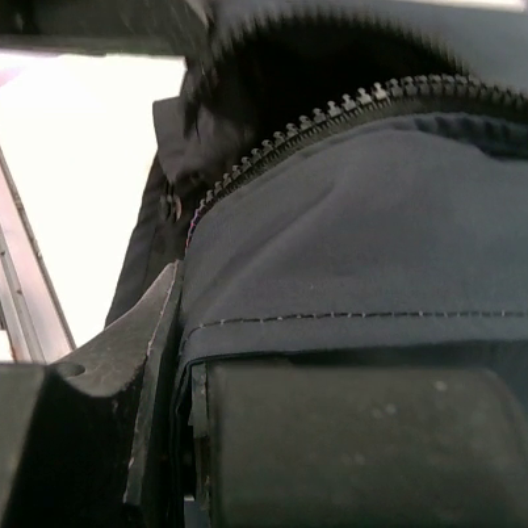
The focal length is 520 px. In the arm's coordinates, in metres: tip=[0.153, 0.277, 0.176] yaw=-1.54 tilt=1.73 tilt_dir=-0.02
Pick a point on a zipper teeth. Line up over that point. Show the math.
Zipper teeth: pixel (273, 19)
Going straight down, the gripper lands at: (285, 486)
Gap right in the picture ≈ 0.038 m (measured parallel to the ground, though from here the point appears left of the landing spot)
Gap up in the picture ≈ 0.031 m
Picture right, in the arm's axes = (cos(yaw), sin(yaw)) = (cos(-1.54), sin(-1.54)) = (0.031, -1.000)
Picture up, in the arm's axes = (-sin(yaw), cos(yaw)) = (1.000, 0.031)
Move = gap right × picture right + gap up × picture up = 0.038 × (0.031, -1.000) + 0.031 × (1.000, 0.031) = (0.032, -0.037) m
Target = tip + move = (0.153, 0.277) + (0.032, -0.037) = (0.185, 0.240) m
Length of the move = √(0.032² + (-0.037)²) = 0.049 m
Lined up to begin with (within 0.02 m)? 0.049 ≥ 0.02, so no
